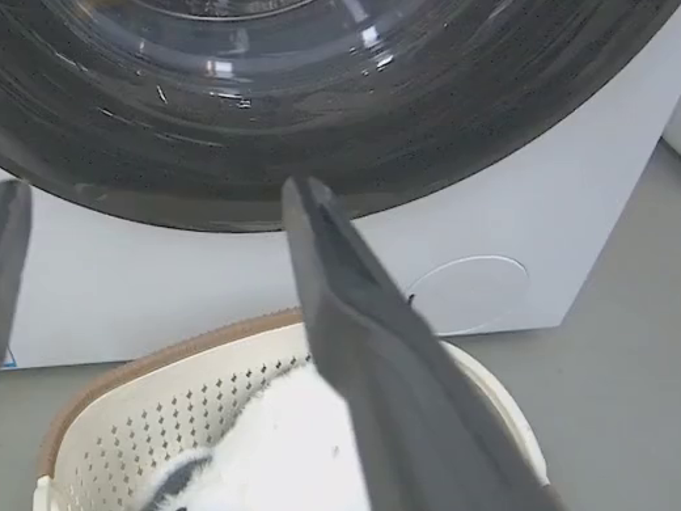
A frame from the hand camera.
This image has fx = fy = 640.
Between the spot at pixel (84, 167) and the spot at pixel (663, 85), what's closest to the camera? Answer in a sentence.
In this photo, of the spot at pixel (84, 167) and the spot at pixel (663, 85), the one closer to the camera is the spot at pixel (84, 167).
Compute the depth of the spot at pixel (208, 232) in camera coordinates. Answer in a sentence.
The picture puts the spot at pixel (208, 232) at a depth of 45.5 cm.
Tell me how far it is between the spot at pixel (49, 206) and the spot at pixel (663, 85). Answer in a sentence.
The estimated distance from the spot at pixel (663, 85) to the spot at pixel (49, 206) is 44.9 cm.
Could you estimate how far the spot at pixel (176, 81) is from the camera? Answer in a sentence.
Relative to the camera, the spot at pixel (176, 81) sits at a depth of 40.1 cm.
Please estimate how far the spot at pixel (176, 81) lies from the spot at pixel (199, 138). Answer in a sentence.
Taking depth into account, the spot at pixel (176, 81) and the spot at pixel (199, 138) are 4.2 cm apart.
